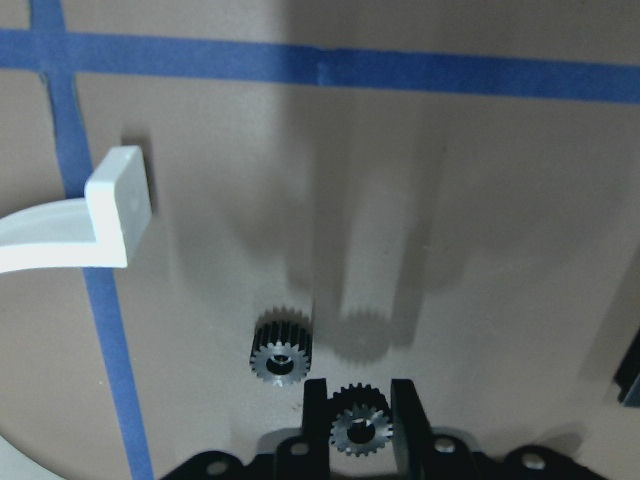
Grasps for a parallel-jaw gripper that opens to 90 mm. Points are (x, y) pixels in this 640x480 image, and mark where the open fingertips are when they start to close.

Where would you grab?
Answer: [[220, 342], [341, 353]]

